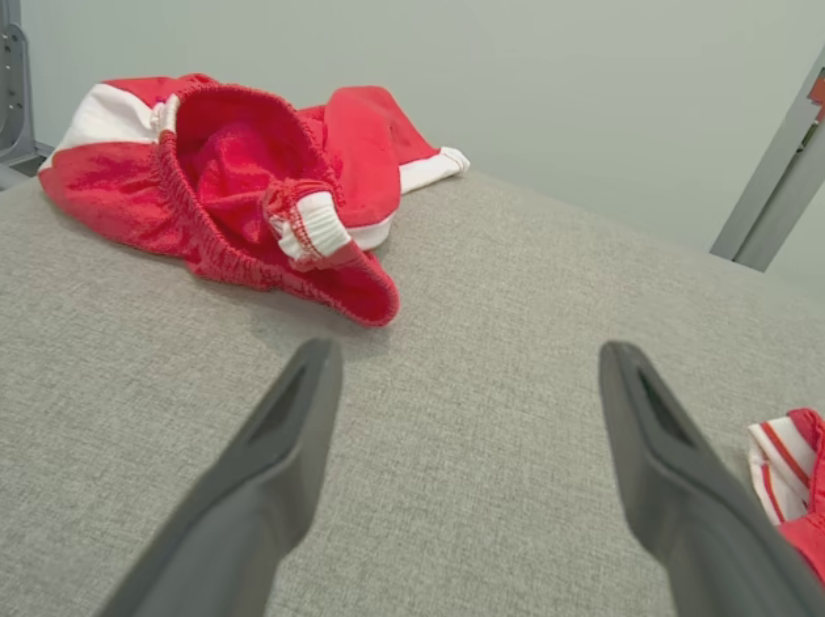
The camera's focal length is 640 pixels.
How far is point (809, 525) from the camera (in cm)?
21.9
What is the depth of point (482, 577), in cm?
21.2
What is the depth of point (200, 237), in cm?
28.2
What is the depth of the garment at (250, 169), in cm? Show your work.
Real size: about 16.2 cm
Opposite edges: (74, 117), (394, 213)
Apparent size = sqrt((394 - 74)^2 + (213 - 117)^2) = 334 px
Depth = focal length * real size / apparent size = 640 * 16.2 / 334 = 31.0 cm
